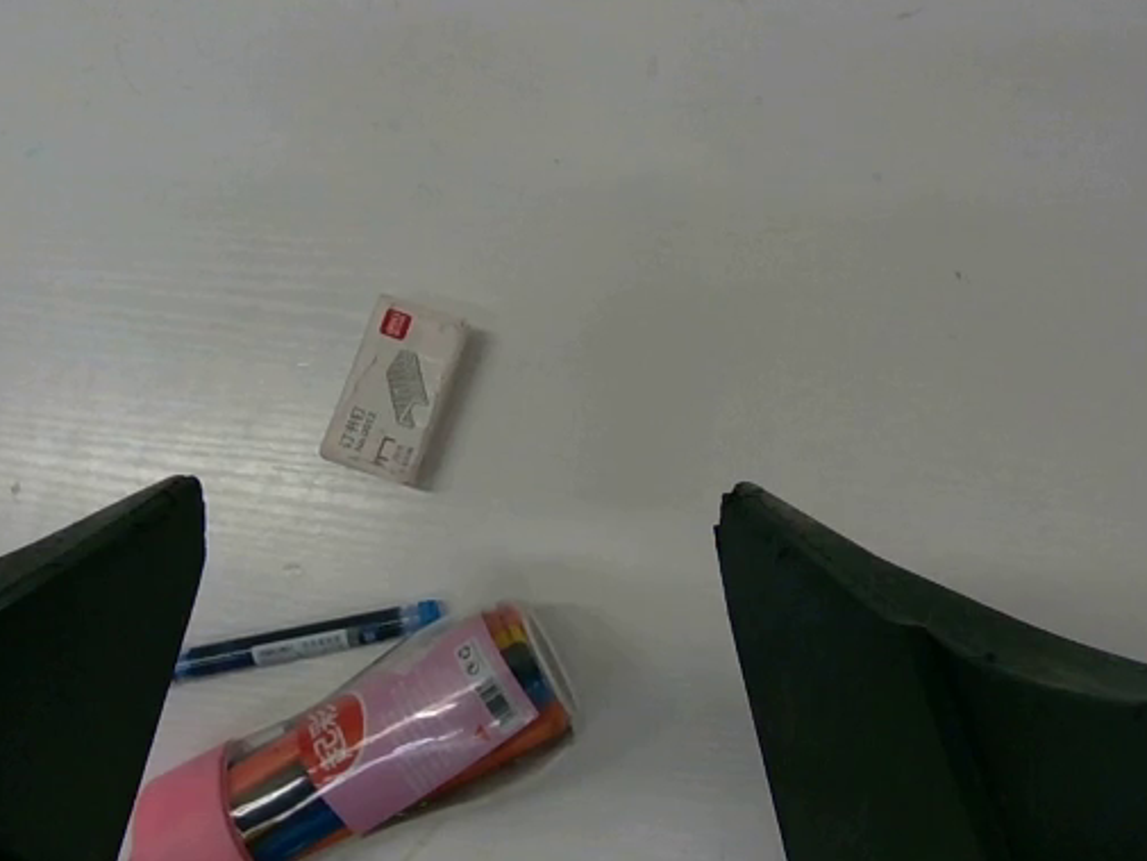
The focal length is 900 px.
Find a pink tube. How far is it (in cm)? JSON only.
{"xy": [348, 757], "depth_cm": 23.0}
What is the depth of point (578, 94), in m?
0.30
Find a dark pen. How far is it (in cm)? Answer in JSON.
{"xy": [305, 641], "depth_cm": 26.9}
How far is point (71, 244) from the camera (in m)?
0.31
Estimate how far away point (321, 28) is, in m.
0.31
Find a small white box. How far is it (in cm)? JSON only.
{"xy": [398, 387], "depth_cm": 27.3}
